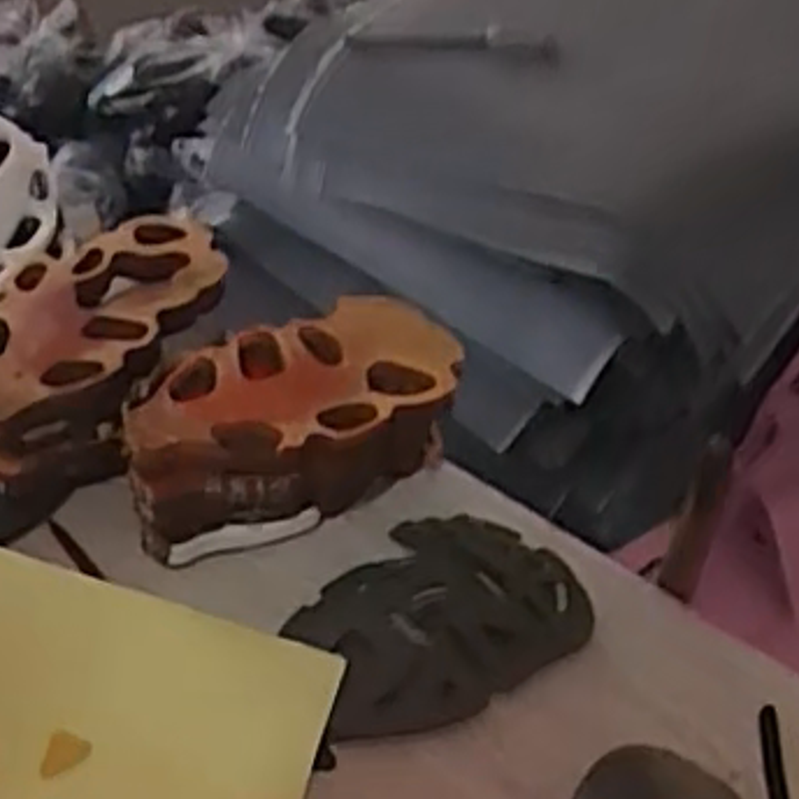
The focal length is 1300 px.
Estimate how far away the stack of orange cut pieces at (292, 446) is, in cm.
81.7
